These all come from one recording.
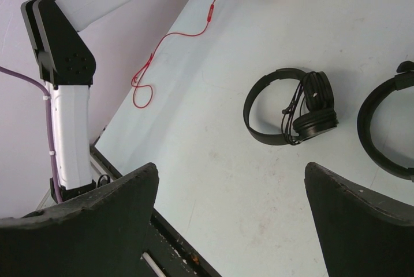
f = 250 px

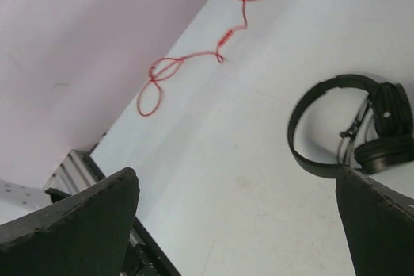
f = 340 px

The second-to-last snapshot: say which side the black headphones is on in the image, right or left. right
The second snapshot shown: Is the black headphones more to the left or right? right
